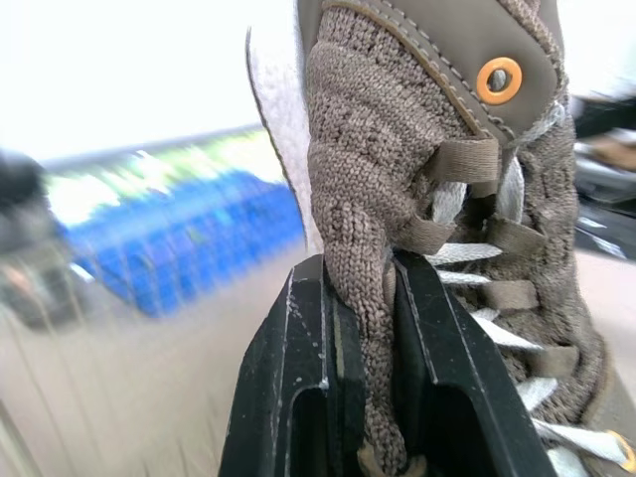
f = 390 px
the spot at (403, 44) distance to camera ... 74 millimetres
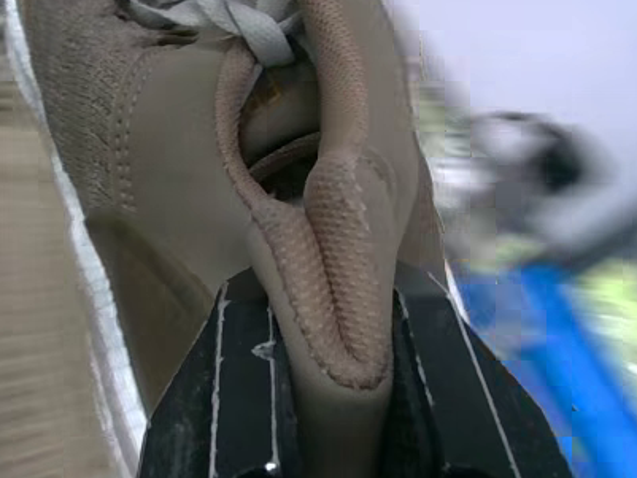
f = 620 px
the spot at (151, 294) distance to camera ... 108 millimetres
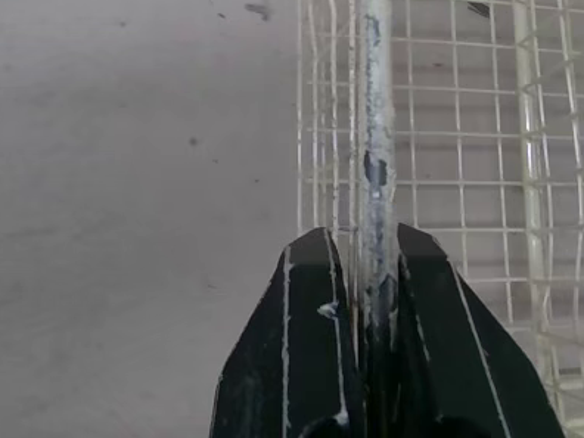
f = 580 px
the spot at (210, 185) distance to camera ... 167 millimetres
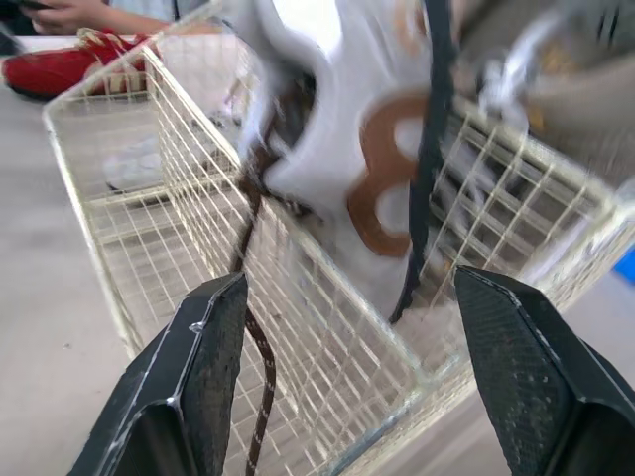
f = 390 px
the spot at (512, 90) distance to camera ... 129 millimetres
